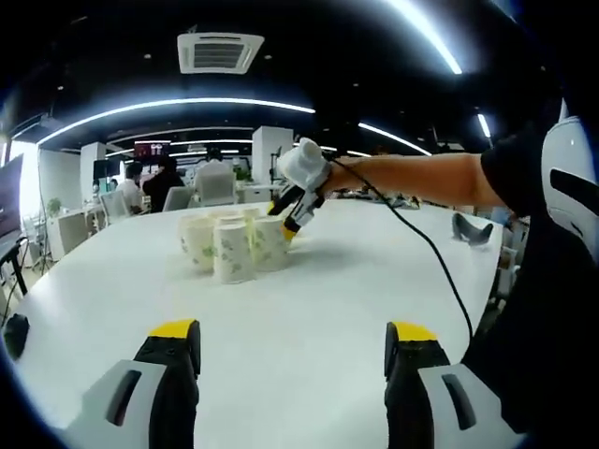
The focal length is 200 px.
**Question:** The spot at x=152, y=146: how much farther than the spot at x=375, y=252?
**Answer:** 1713 mm.

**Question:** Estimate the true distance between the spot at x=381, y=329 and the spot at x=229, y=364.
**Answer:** 161 mm.

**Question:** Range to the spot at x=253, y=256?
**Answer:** 333 mm.

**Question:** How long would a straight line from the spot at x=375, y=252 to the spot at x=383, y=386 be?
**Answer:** 336 mm.

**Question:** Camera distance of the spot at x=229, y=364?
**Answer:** 142 mm.

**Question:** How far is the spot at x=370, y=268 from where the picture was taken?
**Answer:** 341 mm.

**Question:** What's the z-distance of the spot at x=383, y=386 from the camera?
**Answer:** 115 mm.

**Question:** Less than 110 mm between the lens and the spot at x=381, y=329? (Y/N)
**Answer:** N.

